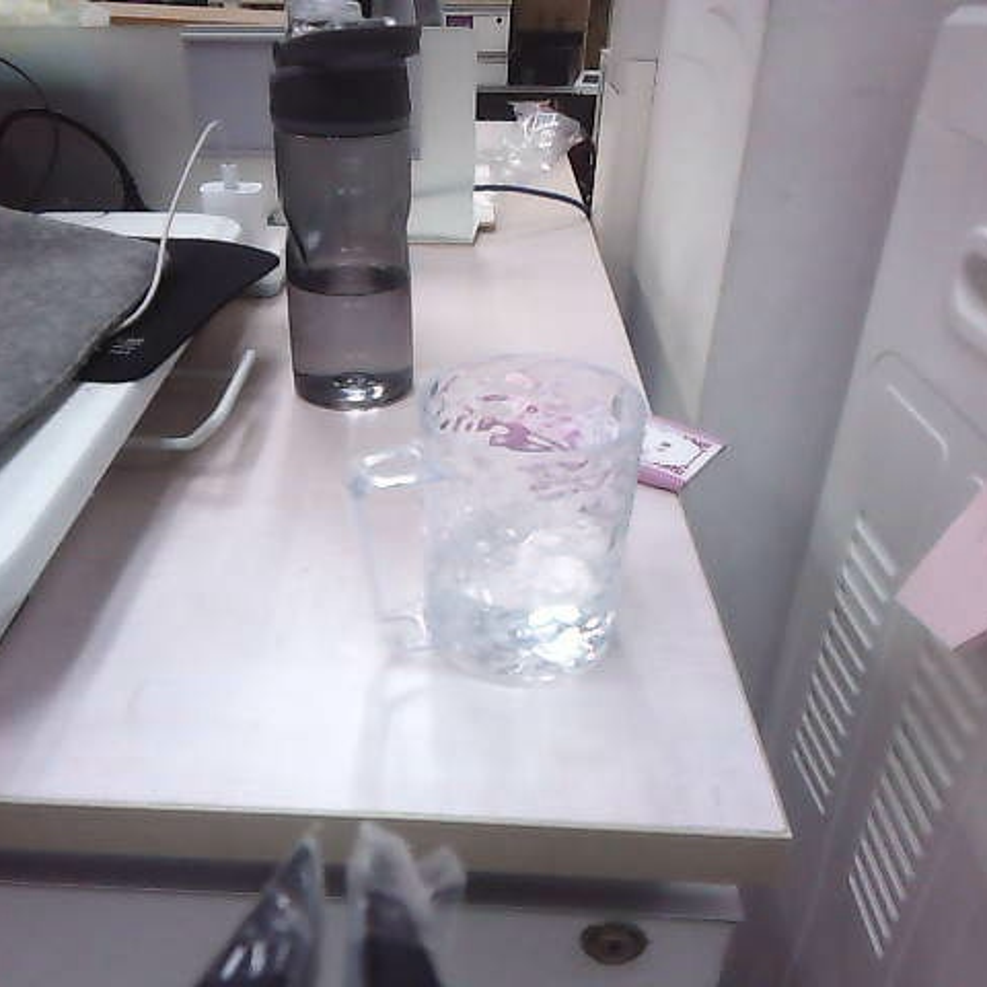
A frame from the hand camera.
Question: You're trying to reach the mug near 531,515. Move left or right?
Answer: right

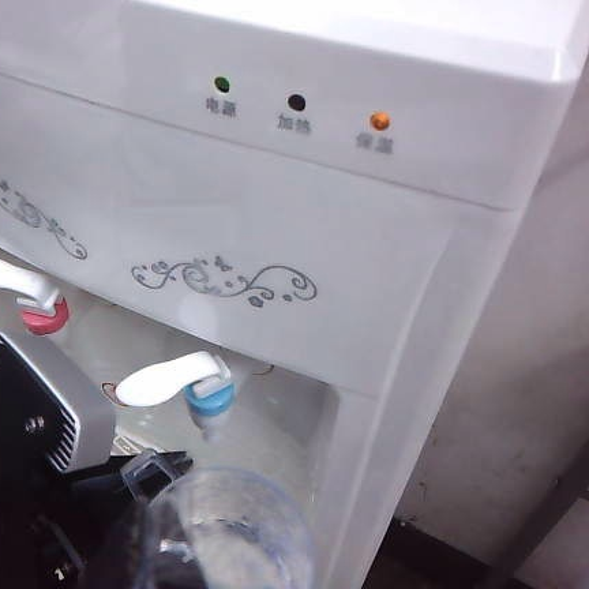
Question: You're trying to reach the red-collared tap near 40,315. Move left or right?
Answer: left

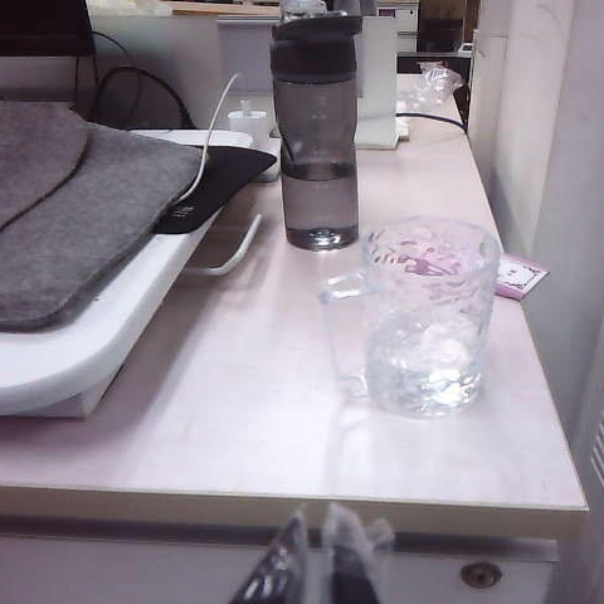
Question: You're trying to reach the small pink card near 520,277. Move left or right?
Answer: right

